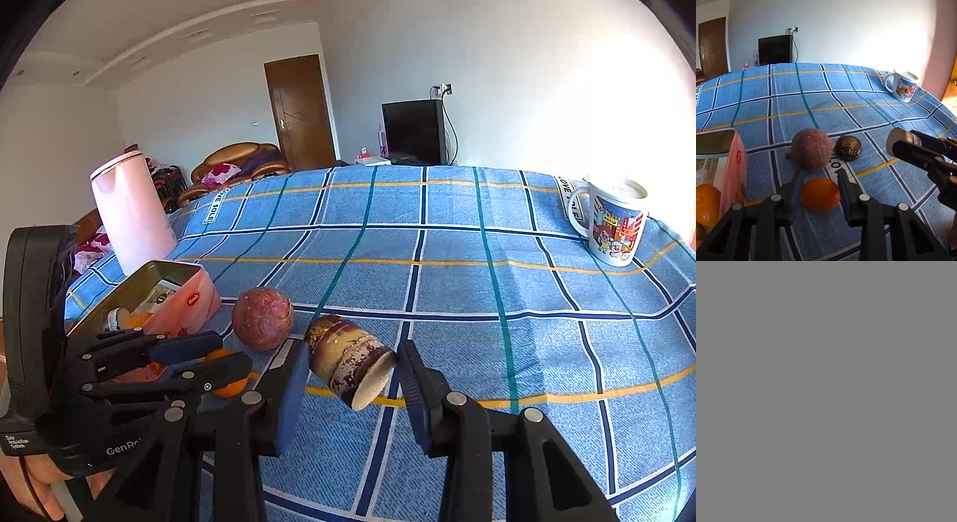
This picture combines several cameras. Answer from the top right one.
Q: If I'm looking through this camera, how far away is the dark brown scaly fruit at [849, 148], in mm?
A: about 165 mm
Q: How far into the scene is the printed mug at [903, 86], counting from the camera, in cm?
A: about 35.7 cm
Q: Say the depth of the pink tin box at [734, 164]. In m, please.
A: about 0.104 m
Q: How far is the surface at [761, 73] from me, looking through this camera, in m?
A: about 0.303 m
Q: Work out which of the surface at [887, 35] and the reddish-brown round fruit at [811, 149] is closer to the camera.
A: the reddish-brown round fruit at [811, 149]
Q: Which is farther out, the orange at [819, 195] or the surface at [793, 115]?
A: the surface at [793, 115]
